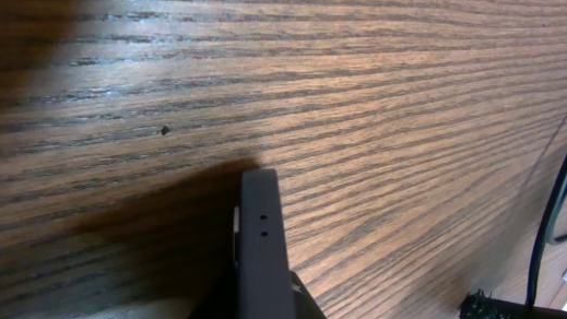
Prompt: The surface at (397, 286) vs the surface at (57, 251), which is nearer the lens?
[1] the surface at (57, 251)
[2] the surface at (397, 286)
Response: [1] the surface at (57, 251)

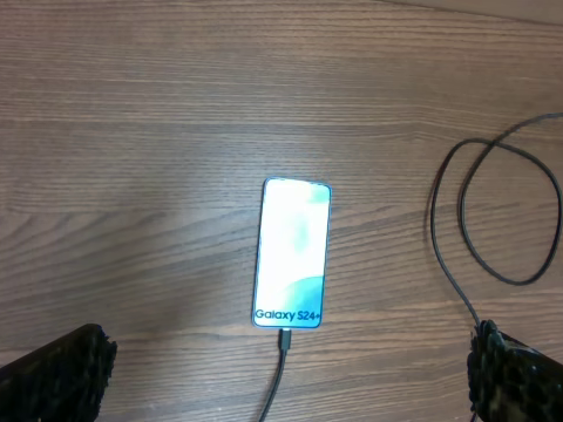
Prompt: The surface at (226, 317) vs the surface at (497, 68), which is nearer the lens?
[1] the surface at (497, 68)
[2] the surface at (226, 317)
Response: [2] the surface at (226, 317)

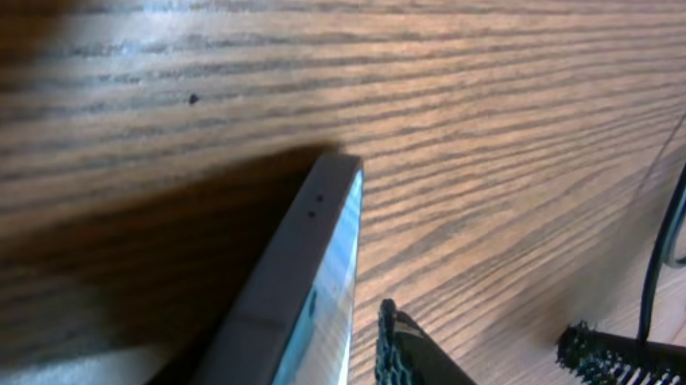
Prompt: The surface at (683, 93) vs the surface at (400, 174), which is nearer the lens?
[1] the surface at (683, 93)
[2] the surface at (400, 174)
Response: [2] the surface at (400, 174)

